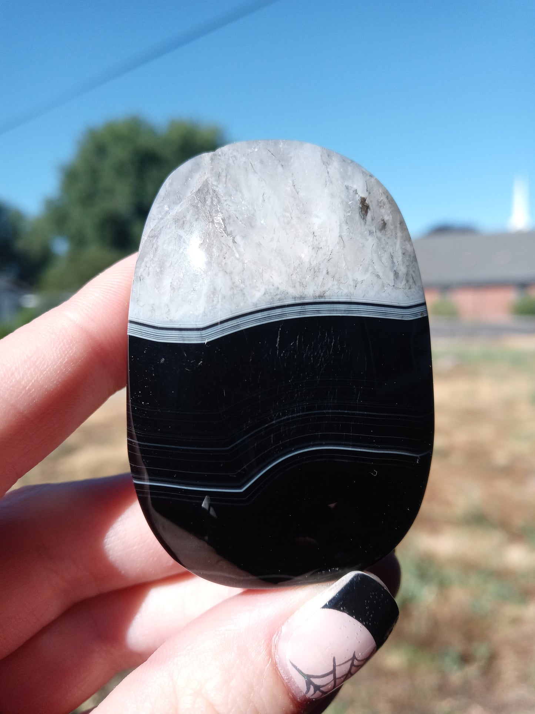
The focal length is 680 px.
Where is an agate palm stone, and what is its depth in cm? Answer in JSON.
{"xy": [278, 365], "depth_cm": 9.5}
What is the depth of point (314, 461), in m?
0.10
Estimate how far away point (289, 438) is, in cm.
9.5
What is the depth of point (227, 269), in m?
0.10
